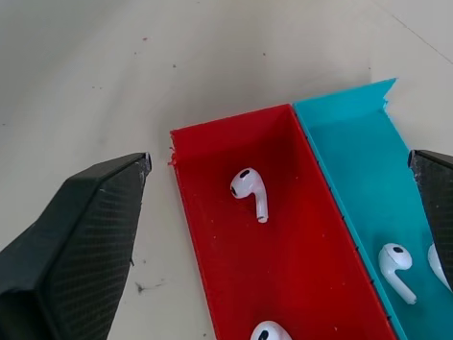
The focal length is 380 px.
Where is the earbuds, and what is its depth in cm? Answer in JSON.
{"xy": [250, 190], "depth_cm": 21.8}
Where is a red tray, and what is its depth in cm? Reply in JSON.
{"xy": [269, 269], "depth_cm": 20.4}
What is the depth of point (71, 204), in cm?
6.9
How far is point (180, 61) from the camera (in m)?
0.295
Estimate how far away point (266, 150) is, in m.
0.240
